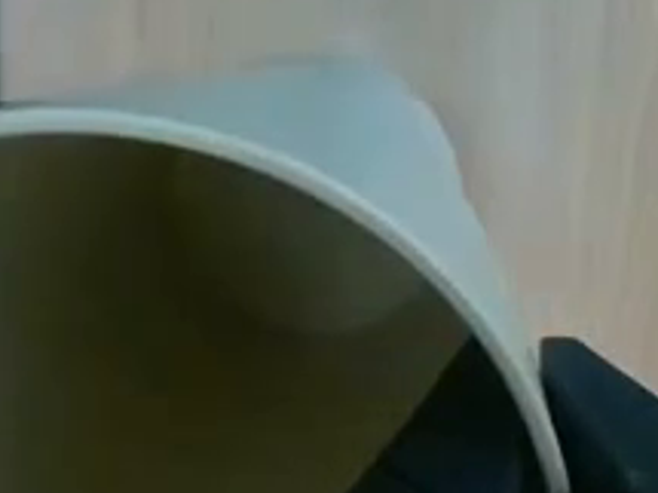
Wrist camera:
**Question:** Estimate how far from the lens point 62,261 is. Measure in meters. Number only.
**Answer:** 0.145

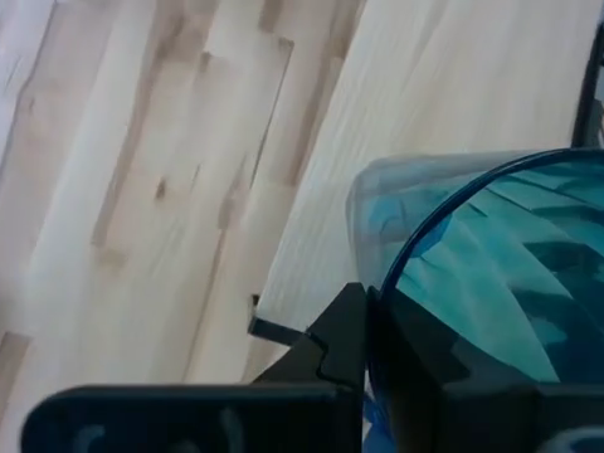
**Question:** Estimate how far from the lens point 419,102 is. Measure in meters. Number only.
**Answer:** 0.309

